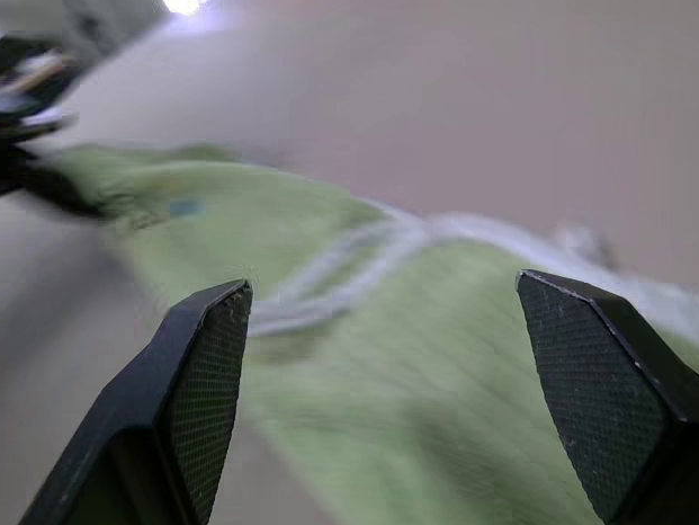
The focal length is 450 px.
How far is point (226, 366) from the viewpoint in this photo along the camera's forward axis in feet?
0.28

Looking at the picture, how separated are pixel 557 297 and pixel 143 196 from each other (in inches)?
10.99

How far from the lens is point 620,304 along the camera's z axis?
0.07 m

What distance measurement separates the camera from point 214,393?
0.248ft

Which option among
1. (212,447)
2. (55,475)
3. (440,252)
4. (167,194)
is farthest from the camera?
(167,194)

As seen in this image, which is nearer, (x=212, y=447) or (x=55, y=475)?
(x=55, y=475)

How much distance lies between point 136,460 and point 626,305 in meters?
0.08

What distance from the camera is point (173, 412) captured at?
60mm

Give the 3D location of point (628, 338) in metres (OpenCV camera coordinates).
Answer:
(0.042, 0.012, 0.067)

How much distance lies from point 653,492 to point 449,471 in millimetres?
84

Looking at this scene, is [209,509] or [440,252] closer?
[209,509]

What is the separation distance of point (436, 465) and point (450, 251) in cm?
9.0

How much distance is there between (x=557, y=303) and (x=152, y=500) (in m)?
0.08

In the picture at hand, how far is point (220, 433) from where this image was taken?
0.256 ft

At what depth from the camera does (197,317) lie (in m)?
0.07

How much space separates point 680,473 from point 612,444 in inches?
0.43

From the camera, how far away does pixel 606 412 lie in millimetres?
70

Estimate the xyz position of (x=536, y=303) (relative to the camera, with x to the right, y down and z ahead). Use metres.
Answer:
(0.040, 0.009, 0.096)

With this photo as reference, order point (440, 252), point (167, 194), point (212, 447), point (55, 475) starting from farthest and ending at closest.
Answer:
point (167, 194) → point (440, 252) → point (212, 447) → point (55, 475)

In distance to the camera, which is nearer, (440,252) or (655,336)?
(655,336)

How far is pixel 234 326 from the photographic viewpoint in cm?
9.1

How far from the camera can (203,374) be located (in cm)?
7.1

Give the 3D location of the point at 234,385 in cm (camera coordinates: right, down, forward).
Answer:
(-2.3, 2.5, 8.9)
